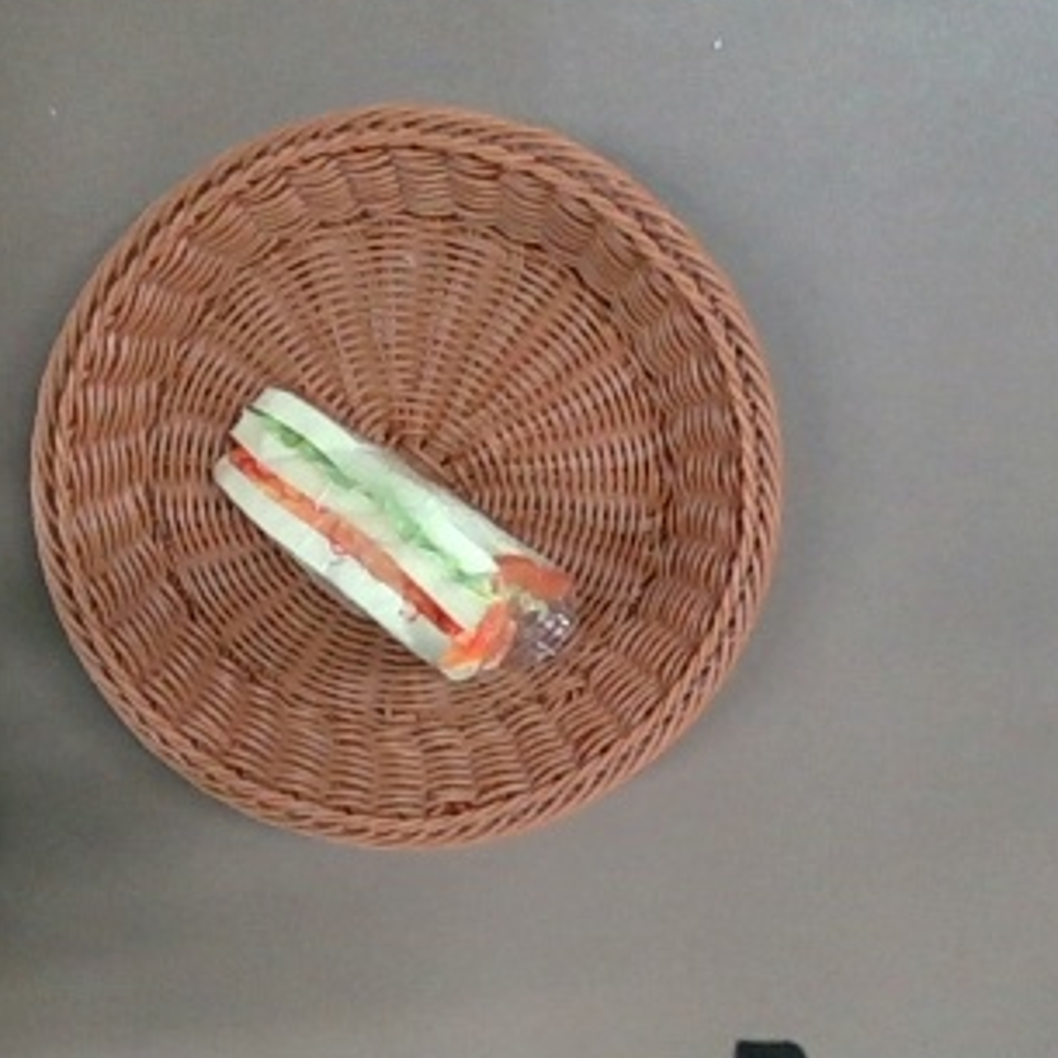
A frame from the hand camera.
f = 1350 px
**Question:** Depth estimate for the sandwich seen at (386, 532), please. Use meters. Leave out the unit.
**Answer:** 0.487

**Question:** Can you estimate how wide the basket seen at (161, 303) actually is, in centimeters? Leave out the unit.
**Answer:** 29.0

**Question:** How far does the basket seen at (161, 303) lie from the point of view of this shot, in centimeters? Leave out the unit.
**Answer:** 52.6

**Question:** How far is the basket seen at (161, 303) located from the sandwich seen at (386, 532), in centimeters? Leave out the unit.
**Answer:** 13.5

